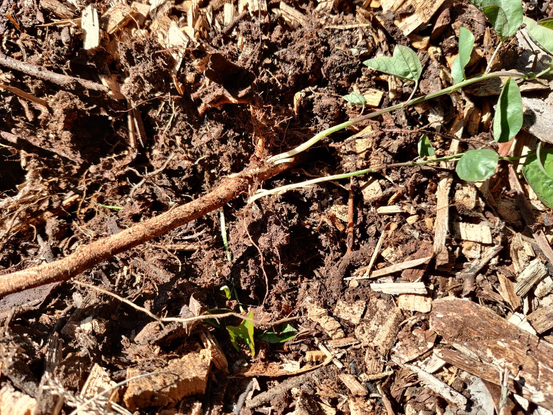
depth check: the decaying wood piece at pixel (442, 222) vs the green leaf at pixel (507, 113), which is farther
decaying wood piece
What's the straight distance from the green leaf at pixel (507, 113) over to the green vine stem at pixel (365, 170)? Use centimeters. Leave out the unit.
10.5
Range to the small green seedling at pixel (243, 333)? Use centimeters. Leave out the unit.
31.9
